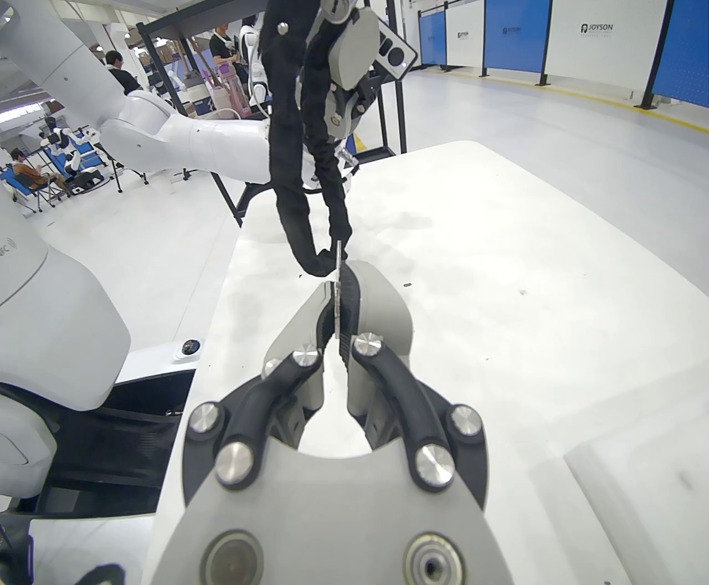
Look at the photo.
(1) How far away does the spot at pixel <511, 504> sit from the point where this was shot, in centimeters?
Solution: around 17.8 centimeters
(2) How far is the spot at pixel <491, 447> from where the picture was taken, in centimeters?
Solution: around 20.7 centimeters
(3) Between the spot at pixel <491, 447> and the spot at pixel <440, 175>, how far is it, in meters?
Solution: around 0.522 meters
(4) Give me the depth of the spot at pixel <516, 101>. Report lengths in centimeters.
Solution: around 295.4 centimeters
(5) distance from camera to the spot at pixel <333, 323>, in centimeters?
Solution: around 11.0 centimeters
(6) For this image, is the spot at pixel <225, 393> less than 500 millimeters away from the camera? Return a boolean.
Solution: true
